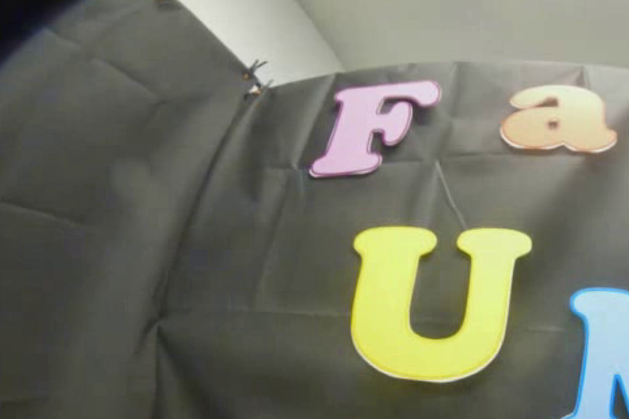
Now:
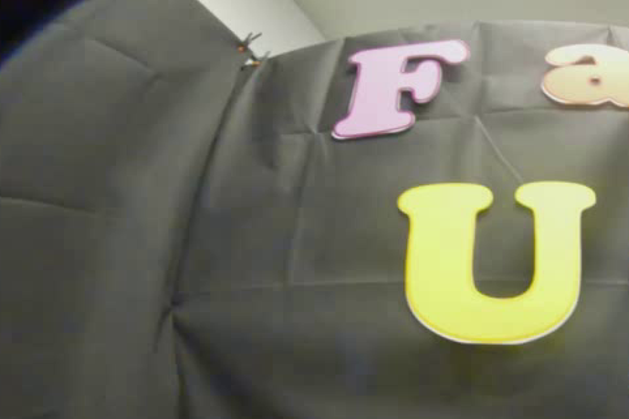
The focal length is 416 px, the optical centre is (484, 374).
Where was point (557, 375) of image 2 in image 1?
[484, 414]
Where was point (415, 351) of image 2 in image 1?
[357, 380]
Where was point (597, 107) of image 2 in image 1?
[550, 152]
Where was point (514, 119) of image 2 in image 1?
[471, 164]
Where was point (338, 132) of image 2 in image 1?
[314, 170]
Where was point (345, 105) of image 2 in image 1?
[324, 143]
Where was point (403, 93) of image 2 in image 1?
[375, 134]
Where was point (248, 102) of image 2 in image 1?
[244, 132]
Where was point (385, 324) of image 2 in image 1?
[332, 353]
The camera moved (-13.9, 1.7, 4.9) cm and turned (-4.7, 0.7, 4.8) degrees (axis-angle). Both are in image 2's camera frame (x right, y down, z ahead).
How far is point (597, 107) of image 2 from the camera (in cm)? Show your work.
In image 1: (550, 152)
Lens distortion: too large to triangulate
Estimated depth ≈ 66.5 cm
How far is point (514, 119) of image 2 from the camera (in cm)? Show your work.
In image 1: (471, 164)
Lens distortion: too large to triangulate
Estimated depth ≈ 69.1 cm
